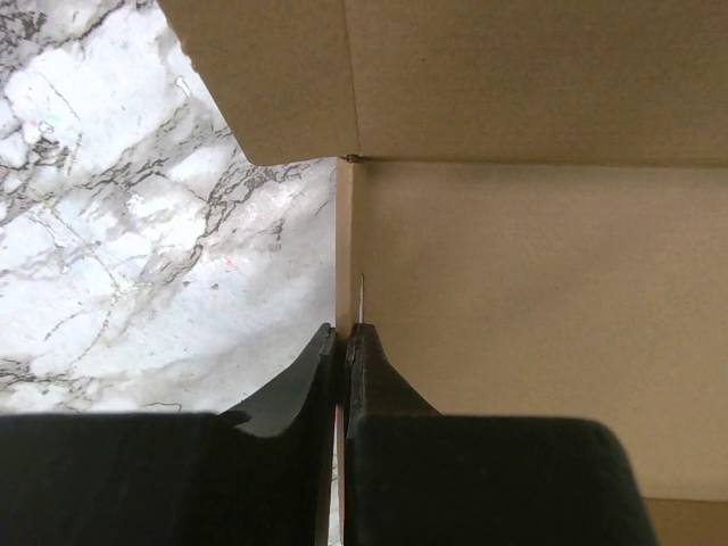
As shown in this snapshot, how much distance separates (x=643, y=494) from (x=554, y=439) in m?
0.18

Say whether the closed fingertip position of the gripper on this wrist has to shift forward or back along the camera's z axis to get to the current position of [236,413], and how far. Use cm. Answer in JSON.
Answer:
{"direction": "back", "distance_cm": 7.3}

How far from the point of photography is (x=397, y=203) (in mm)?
149

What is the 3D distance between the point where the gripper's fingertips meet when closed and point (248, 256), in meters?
0.05

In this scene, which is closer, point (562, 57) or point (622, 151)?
point (562, 57)

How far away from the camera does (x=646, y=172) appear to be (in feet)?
0.46

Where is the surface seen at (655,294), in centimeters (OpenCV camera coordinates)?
(9.7, 0.5, 15.0)

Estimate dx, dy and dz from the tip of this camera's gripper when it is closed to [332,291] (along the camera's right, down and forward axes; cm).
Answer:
(-0.6, -1.4, 1.4)

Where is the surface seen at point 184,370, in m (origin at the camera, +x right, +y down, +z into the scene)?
(-0.072, 0.036, 0.174)

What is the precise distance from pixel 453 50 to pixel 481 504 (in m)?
0.07

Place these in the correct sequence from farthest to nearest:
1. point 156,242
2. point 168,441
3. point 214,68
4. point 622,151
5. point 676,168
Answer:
point 156,242, point 676,168, point 622,151, point 214,68, point 168,441

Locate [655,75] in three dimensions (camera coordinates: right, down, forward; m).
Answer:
(0.054, -0.038, 0.083)

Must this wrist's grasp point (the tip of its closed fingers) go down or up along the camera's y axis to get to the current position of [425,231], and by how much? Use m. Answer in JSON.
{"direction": "up", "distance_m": 0.034}

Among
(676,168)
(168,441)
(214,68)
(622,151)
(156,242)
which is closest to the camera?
(168,441)

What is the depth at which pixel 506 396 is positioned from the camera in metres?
0.16

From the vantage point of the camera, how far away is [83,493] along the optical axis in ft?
0.10

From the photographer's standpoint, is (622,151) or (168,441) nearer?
(168,441)

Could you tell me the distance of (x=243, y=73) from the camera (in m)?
0.08

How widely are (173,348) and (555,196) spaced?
0.15 meters

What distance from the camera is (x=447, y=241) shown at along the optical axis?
151 mm

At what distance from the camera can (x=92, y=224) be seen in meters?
0.16

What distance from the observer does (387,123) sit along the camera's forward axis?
9.4cm

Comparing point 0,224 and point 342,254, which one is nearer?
point 342,254

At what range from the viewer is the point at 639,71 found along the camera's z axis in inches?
3.22

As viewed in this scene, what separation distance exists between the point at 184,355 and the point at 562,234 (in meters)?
0.14

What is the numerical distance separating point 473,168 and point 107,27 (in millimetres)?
129

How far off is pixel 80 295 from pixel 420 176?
0.443 ft
